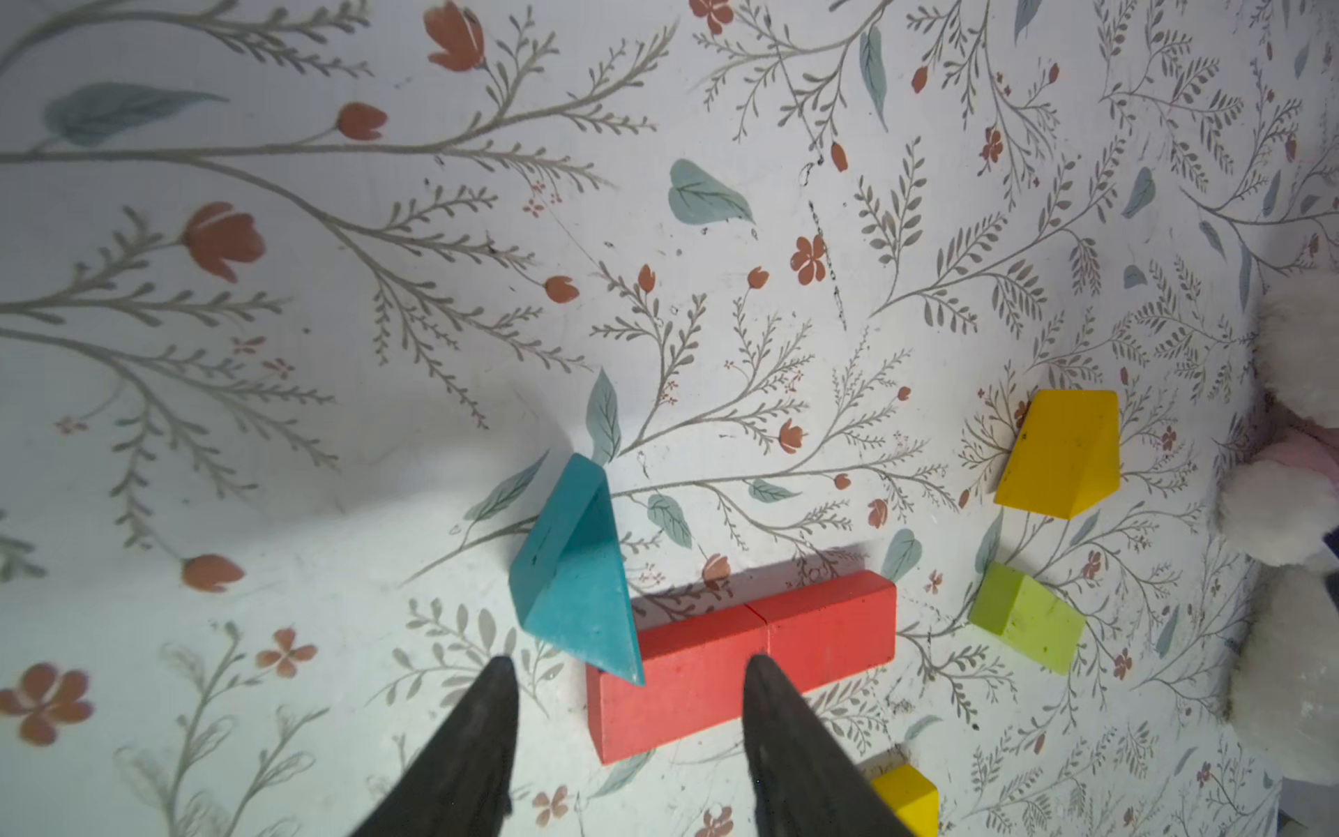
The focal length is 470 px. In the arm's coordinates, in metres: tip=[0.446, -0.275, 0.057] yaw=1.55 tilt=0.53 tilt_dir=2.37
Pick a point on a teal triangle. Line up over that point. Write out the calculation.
Teal triangle: at (569, 582)
Where the gripper would land: (602, 619)
Error right in the picture ≈ -0.008 m
Error up in the picture ≈ 0.011 m
Picture right, in the arm's axes = (cos(yaw), sin(yaw)) = (cos(1.55), sin(1.55)) = (0.021, 1.000)
Picture up, in the arm's axes = (-sin(yaw), cos(yaw)) = (-1.000, 0.021)
Move = error right × picture right + error up × picture up = -0.008 × (0.021, 1.000) + 0.011 × (-1.000, 0.021) = (-0.011, -0.008) m
New position = tip + move = (0.446, -0.275) + (-0.011, -0.008) = (0.435, -0.283) m
Distance to move = √((-0.011)² + (-0.008)²) = 0.014 m
Lined up before moving (within 0.02 m)? 0.014 < 0.02, so yes
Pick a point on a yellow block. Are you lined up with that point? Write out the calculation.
Yellow block: at (1062, 472)
Where the gripper would land: (602, 619)
Error right in the picture ≈ 0.203 m
Error up in the picture ≈ 0.018 m
Picture right, in the arm's axes = (cos(yaw), sin(yaw)) = (cos(1.55), sin(1.55)) = (0.021, 1.000)
Picture up, in the arm's axes = (-sin(yaw), cos(yaw)) = (-1.000, 0.021)
Move = error right × picture right + error up × picture up = 0.203 × (0.021, 1.000) + 0.018 × (-1.000, 0.021) = (-0.014, 0.203) m
New position = tip + move = (0.446, -0.275) + (-0.014, 0.203) = (0.432, -0.072) m
Distance to move = √((-0.014)² + 0.203²) = 0.203 m
Lined up (within 0.02 m)? 0.203 ≥ 0.02, so no
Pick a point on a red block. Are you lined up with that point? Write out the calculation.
Red block: at (834, 620)
Where the gripper would land: (602, 619)
Error right in the picture ≈ 0.091 m
Error up in the picture ≈ -0.025 m
Picture right, in the arm's axes = (cos(yaw), sin(yaw)) = (cos(1.55), sin(1.55)) = (0.021, 1.000)
Picture up, in the arm's axes = (-sin(yaw), cos(yaw)) = (-1.000, 0.021)
Move = error right × picture right + error up × picture up = 0.091 × (0.021, 1.000) + (-0.025) × (-1.000, 0.021) = (0.027, 0.090) m
New position = tip + move = (0.446, -0.275) + (0.027, 0.090) = (0.473, -0.185) m
Distance to move = √(0.027² + 0.090²) = 0.094 m
Lined up (within 0.02 m)? 0.094 ≥ 0.02, so no
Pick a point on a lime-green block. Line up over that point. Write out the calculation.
Lime-green block: at (1020, 612)
Where the gripper would land: (602, 619)
Error right in the picture ≈ 0.197 m
Error up in the picture ≈ -0.042 m
Picture right, in the arm's axes = (cos(yaw), sin(yaw)) = (cos(1.55), sin(1.55)) = (0.021, 1.000)
Picture up, in the arm's axes = (-sin(yaw), cos(yaw)) = (-1.000, 0.021)
Move = error right × picture right + error up × picture up = 0.197 × (0.021, 1.000) + (-0.042) × (-1.000, 0.021) = (0.046, 0.196) m
New position = tip + move = (0.446, -0.275) + (0.046, 0.196) = (0.492, -0.079) m
Distance to move = √(0.046² + 0.196²) = 0.201 m
Lined up before moving (within 0.02 m)? 0.201 ≥ 0.02, so no
